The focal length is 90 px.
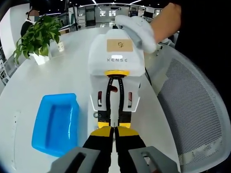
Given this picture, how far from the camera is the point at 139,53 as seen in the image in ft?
0.271

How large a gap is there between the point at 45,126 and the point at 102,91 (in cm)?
21.7

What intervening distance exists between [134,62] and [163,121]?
8.66 inches

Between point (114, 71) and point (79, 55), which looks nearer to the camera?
point (114, 71)

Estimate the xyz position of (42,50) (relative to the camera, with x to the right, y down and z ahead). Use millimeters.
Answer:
(-429, -218, 353)

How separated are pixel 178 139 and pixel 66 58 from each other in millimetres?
679

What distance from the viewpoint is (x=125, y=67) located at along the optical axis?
0.082m

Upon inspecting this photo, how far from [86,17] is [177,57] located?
6340 millimetres

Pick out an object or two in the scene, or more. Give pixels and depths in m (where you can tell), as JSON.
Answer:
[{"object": "grey mesh chair", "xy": [191, 112]}, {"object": "container", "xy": [56, 124], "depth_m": 0.197}]

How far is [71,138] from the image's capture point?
0.487 ft

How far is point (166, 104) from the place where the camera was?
268mm

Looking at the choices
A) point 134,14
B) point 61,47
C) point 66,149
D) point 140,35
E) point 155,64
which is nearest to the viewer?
point 140,35

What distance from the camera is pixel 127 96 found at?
0.145 metres

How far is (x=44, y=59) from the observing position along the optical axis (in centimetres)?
44.5

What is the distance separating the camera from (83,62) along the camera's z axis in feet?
1.381

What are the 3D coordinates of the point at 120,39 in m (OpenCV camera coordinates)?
(0.005, -0.046, 0.078)

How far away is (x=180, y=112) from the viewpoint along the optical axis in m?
0.203
